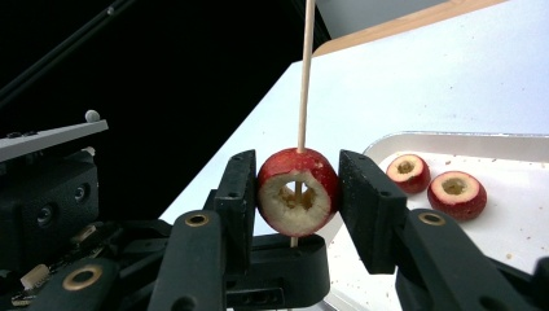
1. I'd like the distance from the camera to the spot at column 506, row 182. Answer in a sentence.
I'd say 177 mm.
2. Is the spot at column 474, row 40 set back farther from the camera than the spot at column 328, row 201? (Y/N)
Y
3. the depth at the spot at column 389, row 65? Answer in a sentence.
The depth is 362 mm.
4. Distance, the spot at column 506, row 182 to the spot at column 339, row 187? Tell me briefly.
Best guess: 151 mm.
